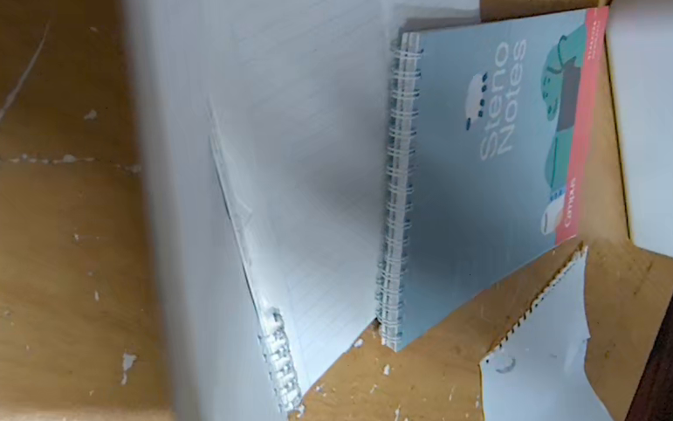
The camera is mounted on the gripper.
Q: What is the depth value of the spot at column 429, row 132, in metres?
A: 0.304
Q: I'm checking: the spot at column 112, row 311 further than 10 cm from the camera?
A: yes
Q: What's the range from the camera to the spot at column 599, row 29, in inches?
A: 17.5
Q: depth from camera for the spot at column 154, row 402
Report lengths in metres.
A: 0.231
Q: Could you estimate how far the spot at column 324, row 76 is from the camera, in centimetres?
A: 25.6
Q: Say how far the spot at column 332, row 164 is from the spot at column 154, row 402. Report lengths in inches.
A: 4.9
